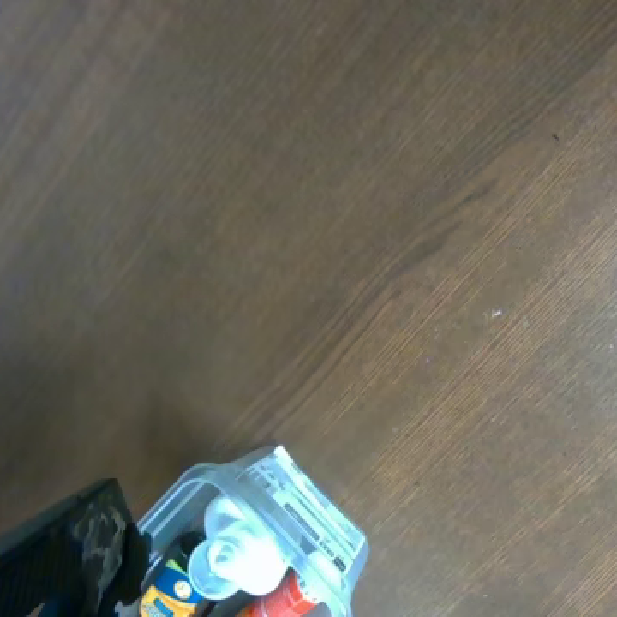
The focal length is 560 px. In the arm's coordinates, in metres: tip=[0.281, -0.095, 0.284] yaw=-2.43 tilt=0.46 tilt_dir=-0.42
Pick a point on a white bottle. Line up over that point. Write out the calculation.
White bottle: at (237, 563)
Spot straight below the gripper: (484, 350)
Error right in the picture: about -0.148 m
Error up in the picture: about -0.132 m
Picture right, in the arm's axes = (cos(yaw), sin(yaw)) = (cos(-2.43), sin(-2.43)) = (-0.757, -0.653)
Picture up, in the arm's axes = (-sin(yaw), cos(yaw)) = (0.653, -0.757)
Move = error right * picture right + error up * picture up = -0.148 * (-0.757, -0.653) + (-0.132) * (0.653, -0.757) = (0.026, 0.197) m
Goal = tip + move = (0.281, -0.095) + (0.026, 0.197) = (0.307, 0.102) m
Distance to move = sqrt(0.026^2 + 0.197^2) = 0.199 m
Lined up before the move (within 0.02 m)? 0.199 >= 0.02, so no
